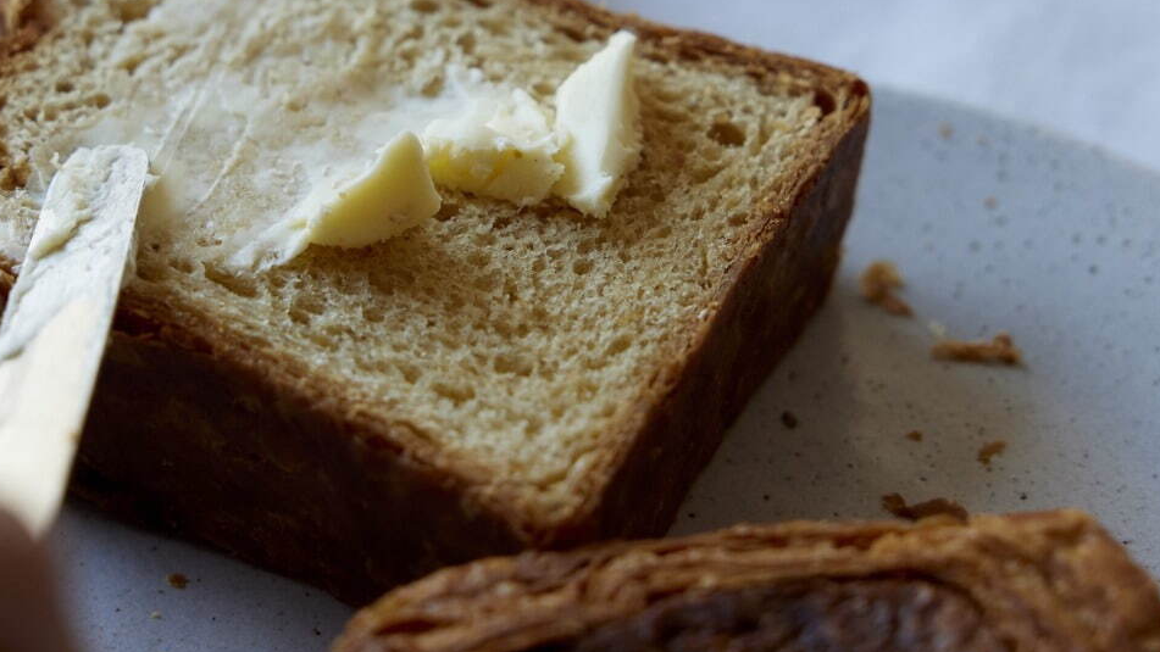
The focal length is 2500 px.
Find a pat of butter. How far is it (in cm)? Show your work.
Pixel: (361, 205)
Opposite edges: (264, 257), (428, 172)
Span in the image = sqrt((428 - 264)**2 + (257 - 172)**2) = 185 px
Physical span ~ 2.1 cm
Depth = focal length * physical span / span in the image = 2500 * 2.1 / 185 = 28.4 cm
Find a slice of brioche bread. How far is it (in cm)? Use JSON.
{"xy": [409, 319], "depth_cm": 27.9}
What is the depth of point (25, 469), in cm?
23.7
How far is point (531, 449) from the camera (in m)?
0.266
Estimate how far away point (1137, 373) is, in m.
0.297
